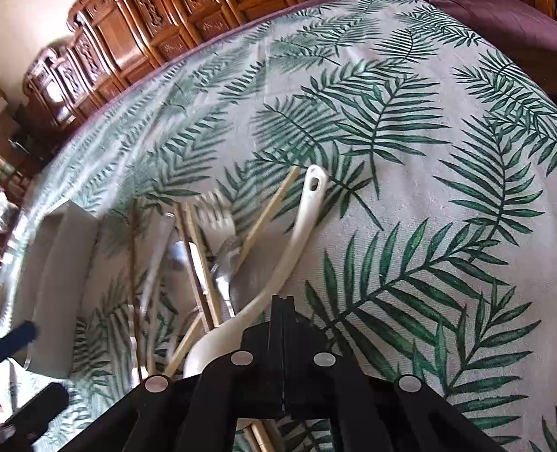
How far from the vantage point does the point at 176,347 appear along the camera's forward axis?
16.5 cm

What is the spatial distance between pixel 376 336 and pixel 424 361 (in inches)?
1.14

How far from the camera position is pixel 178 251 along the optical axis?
19.6 centimetres

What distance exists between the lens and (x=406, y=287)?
0.427 ft

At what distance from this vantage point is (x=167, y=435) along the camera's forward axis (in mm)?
51

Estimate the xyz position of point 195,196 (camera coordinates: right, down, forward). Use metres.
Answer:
(-0.073, -0.026, 0.232)

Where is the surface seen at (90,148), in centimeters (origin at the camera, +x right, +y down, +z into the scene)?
(-42.6, -18.2, 49.3)

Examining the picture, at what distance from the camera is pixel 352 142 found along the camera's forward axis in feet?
0.64

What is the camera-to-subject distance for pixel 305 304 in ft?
0.48

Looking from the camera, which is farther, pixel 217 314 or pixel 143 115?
pixel 143 115

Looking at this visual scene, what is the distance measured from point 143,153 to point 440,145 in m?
0.34

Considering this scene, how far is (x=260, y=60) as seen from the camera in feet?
1.12

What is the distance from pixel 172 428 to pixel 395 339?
0.358ft

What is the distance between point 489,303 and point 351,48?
309 mm

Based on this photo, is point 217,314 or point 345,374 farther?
point 217,314

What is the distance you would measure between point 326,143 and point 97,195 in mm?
339

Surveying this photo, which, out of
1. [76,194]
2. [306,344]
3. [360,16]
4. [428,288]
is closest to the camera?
[306,344]

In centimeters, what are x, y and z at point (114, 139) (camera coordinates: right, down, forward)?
(-31.0, -16.7, 43.0)

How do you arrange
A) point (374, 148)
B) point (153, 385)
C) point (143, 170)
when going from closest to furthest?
point (153, 385)
point (374, 148)
point (143, 170)

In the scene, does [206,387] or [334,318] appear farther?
[334,318]

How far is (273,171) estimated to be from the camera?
210mm

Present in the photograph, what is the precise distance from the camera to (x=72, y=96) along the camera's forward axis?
117.8 centimetres

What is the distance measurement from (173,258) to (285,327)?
13.4cm
